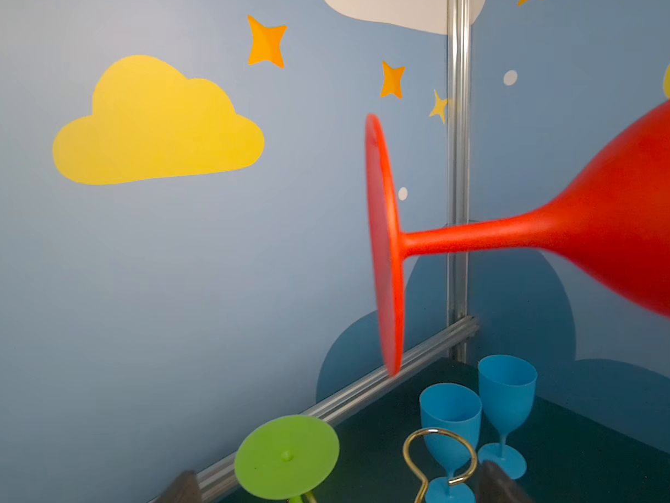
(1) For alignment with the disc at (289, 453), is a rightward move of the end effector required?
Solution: no
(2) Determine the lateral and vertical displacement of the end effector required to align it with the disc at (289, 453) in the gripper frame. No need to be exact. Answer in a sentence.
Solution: To center the disc at (289, 453) on the tool axis, the gripper moves 3 centimeters left and 14 centimeters down.
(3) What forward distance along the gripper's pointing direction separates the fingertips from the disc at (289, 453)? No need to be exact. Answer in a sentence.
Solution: Measured along the approach axis, the fingertips are short of the disc at (289, 453) by 13 centimeters.
